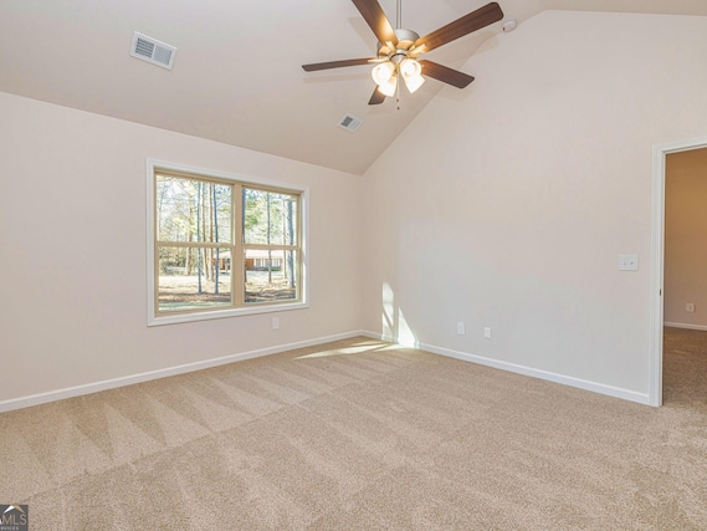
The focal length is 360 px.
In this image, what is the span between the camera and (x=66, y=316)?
9.87ft

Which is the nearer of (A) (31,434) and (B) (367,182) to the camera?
(A) (31,434)

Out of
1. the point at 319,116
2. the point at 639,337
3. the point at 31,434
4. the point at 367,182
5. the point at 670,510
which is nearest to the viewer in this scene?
the point at 670,510

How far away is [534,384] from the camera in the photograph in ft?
11.3

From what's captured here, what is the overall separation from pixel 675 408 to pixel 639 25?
3132 millimetres

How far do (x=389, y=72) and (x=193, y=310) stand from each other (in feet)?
10.1

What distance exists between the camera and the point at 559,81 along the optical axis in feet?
11.3

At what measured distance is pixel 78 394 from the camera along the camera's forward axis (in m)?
3.06

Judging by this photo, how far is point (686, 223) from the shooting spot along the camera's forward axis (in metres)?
6.23

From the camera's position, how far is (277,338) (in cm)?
455

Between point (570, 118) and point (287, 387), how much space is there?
366 cm

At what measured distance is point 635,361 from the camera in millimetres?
3070

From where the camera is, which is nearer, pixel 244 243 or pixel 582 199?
pixel 582 199

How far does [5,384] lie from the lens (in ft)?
9.02

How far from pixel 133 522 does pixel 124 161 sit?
296 cm

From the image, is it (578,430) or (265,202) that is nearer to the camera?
(578,430)

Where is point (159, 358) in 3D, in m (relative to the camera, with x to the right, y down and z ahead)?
(-1.96, 0.94, 3.55)

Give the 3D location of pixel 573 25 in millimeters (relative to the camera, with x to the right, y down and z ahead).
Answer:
(2023, -2210, 3323)

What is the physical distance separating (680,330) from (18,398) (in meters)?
8.75

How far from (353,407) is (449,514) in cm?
129

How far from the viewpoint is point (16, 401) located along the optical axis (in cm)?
278

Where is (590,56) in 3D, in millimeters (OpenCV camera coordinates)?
(2124, -1871, 3235)

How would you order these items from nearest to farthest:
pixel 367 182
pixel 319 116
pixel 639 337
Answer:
pixel 639 337 < pixel 319 116 < pixel 367 182
